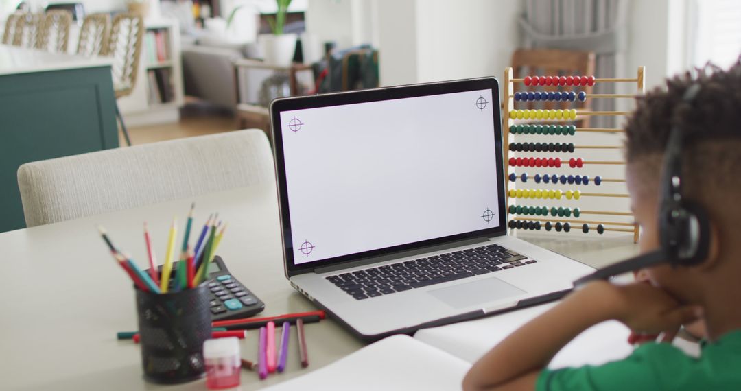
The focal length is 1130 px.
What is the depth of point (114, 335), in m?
1.344
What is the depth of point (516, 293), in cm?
139.2
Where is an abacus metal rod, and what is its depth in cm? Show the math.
Pixel: (595, 80)
Edge pixels: (510, 81), (637, 80)
Apparent span = √((637 − 510)² + (81 − 80)²) = 127 px
Physical span ≈ 18.5 cm
Depth = focal length × physical span / apparent span = 1130 × 18.5 / 127 = 164.6 cm
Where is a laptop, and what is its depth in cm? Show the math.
Pixel: (403, 208)
Edge pixels: (269, 109), (540, 302)
Apparent span = √((540 − 269)² + (302 − 109)²) = 333 px
Physical span ≈ 44.0 cm
Depth = focal length × physical span / apparent span = 1130 × 44.0 / 333 = 149.3 cm
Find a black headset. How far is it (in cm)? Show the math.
Pixel: (672, 215)
Edge pixels: (655, 264), (700, 86)
Apparent span = √((700 − 655)² + (264 − 86)²) = 184 px
Physical span ≈ 15.8 cm
Depth = focal length × physical span / apparent span = 1130 × 15.8 / 184 = 97.0 cm
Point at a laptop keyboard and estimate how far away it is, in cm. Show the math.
Pixel: (427, 271)
Edge pixels: (327, 280), (535, 261)
Apparent span = √((535 − 327)² + (280 − 261)²) = 209 px
Physical span ≈ 26.9 cm
Depth = focal length × physical span / apparent span = 1130 × 26.9 / 209 = 145.4 cm
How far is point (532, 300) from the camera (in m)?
1.375
